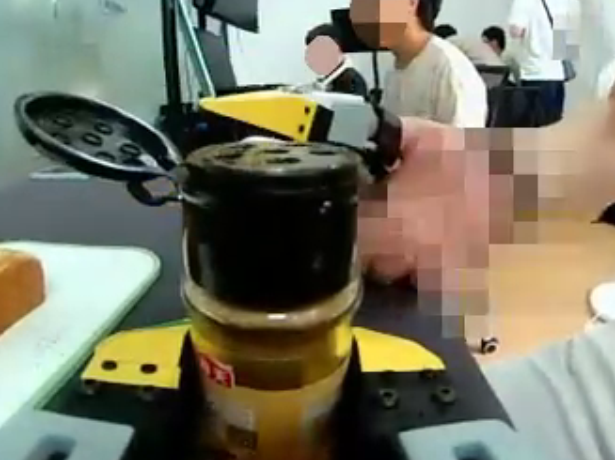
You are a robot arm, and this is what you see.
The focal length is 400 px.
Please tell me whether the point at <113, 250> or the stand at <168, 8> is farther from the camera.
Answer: I think the stand at <168, 8>.
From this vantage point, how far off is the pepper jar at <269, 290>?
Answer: 71mm.
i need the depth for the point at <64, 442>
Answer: Around 55mm.
